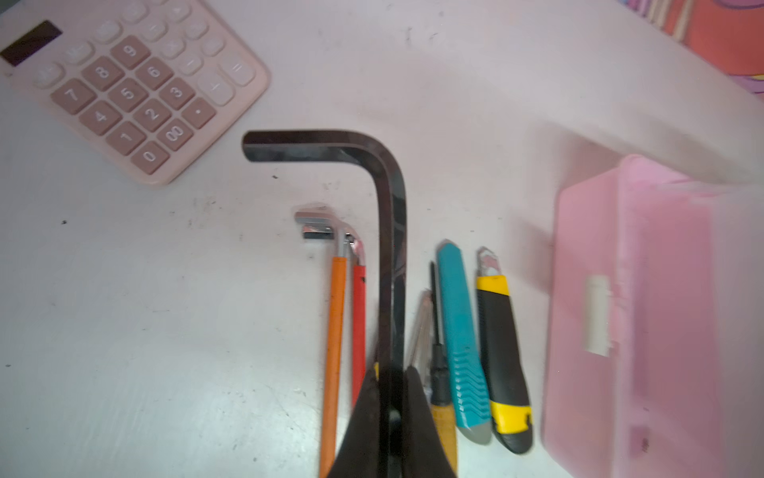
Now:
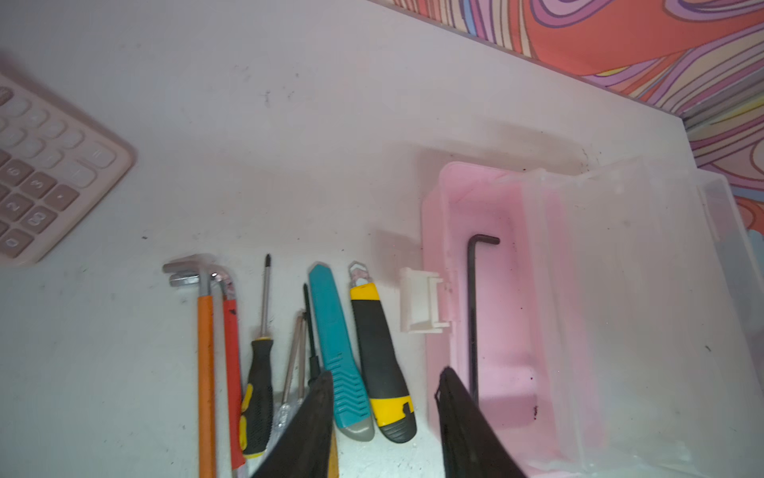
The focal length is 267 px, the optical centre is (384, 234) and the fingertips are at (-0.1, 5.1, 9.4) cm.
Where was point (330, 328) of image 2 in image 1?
[457, 317]
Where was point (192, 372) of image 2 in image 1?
[315, 337]
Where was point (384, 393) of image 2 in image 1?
[507, 399]
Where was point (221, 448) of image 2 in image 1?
[340, 422]
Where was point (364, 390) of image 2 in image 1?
[487, 392]
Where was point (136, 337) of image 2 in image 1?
[263, 287]
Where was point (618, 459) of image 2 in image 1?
out of view
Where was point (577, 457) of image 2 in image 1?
out of view
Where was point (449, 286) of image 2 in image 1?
[622, 302]
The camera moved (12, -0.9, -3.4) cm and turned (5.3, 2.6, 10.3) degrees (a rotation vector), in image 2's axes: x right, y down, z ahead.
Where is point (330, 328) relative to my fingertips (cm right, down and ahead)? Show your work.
Match in image 1: (457, 317)
Lens distortion: small
With the camera's turn undone = (457, 317) rotated by (-5.3, -2.6, -10.3) degrees = (462, 330)
Shift in x = 462 − 330 = 132 px
Pixels from centre = 462 − 384 = 78 px
Depth = (focal length × move right − pixels from centre × move ahead) ÷ shift = (267 × 12 − 78 × (-3.4)) ÷ 132 = (3204 − (-265.2)) ÷ 132 = 3469.2 ÷ 132 = 26.3 cm
Right of the camera ≈ -5.4 cm
Down from the camera ≈ 8.6 cm
From the fingertips = (right, down, depth) − fingertips = (-5.4, 8.6, 26.3) − (-0.1, 5.1, 9.4) = (-5.3, 3.5, 16.9) cm
Is that point where the fingertips would close? no
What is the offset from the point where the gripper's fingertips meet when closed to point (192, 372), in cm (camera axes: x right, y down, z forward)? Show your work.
Match in image 1: (315, 337)
Lens distortion: small
With the camera's turn undone = (315, 337) rotated by (-5.3, -2.6, -10.3) degrees = (322, 380)
Shift in x = 322 − 192 = 130 px
Pixels from centre = 322 − 384 = -62 px
Depth = (focal length × move right − pixels from centre × move ahead) ÷ shift = (267 × 12 − (-62) × (-3.4)) ÷ 130 = (3204 − 210.8) ÷ 130 = 2993.2 ÷ 130 = 23.0 cm
Right of the camera ≈ -16.6 cm
Down from the camera ≈ 11.1 cm
From the fingertips = (right, down, depth) − fingertips = (-16.6, 11.1, 23.0) − (-0.1, 5.1, 9.4) = (-16.5, 6.0, 13.6) cm
Is that point where the fingertips would close? no
